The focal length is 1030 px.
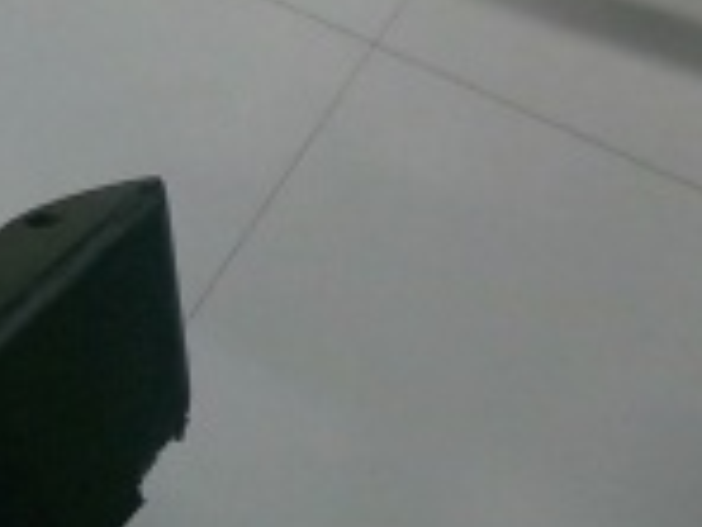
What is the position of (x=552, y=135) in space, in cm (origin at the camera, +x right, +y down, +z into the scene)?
(3.5, -2.2, 17.4)

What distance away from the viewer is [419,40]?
187mm

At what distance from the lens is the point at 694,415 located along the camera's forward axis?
0.15m

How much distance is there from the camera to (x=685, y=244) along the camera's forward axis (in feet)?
0.53

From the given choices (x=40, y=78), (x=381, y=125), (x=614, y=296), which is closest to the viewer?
(x=614, y=296)

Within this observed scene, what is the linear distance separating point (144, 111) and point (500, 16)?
0.219 ft

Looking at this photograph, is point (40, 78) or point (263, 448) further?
point (40, 78)

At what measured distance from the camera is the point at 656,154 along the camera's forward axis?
0.17 m

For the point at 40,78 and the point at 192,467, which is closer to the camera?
the point at 192,467

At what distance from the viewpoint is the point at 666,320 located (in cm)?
15.8

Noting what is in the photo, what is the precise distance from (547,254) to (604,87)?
1.26 inches

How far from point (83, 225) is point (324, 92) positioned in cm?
10.6

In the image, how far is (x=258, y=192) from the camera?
7.31 inches

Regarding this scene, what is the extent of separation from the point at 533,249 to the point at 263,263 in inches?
1.79

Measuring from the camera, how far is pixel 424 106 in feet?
0.60

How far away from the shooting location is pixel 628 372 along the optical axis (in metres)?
0.16

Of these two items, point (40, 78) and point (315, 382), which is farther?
point (40, 78)

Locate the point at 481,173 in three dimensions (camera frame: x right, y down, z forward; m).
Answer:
(0.022, -0.015, 0.175)

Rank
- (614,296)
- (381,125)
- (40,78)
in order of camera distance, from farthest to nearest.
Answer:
(40,78) → (381,125) → (614,296)

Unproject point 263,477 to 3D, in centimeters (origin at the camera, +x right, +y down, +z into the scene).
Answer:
(-1.2, 3.2, 16.9)

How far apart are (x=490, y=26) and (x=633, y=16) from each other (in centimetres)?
2.6

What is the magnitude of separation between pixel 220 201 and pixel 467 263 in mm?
45

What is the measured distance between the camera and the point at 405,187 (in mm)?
178
